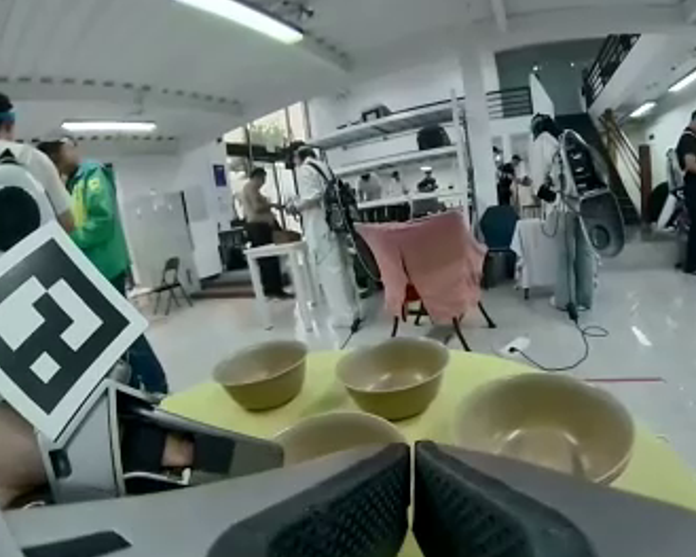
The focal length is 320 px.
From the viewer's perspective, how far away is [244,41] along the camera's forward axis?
2947 mm

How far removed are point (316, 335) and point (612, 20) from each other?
173.42 inches

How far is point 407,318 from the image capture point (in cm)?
266.6

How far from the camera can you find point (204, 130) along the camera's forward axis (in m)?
5.026

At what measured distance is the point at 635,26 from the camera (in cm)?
200.3

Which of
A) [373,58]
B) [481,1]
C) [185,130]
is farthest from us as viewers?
[185,130]

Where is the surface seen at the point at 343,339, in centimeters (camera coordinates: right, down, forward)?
(-4.0, 48.5, 253.0)

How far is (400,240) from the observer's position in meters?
1.633

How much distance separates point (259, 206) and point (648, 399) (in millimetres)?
3887

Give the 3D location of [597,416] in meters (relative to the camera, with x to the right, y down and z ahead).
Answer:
(0.178, 0.102, 0.178)

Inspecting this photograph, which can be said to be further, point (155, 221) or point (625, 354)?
point (155, 221)

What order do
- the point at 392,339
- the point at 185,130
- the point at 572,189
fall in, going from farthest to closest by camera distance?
the point at 185,130
the point at 572,189
the point at 392,339

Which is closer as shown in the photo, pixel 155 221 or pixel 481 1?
pixel 481 1

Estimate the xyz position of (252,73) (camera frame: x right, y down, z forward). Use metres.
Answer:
(-1.272, -2.562, 3.702)

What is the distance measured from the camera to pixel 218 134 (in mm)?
4951

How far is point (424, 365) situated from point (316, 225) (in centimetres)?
234.4

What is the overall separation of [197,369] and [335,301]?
4.220 ft

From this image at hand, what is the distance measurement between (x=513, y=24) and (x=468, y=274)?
3.114 metres

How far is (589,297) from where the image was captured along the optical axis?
1.966 m

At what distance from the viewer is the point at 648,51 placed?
2.635m

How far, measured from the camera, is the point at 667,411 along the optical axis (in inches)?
34.41

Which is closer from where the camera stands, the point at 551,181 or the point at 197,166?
the point at 551,181

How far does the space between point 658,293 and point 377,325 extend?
2.478 meters
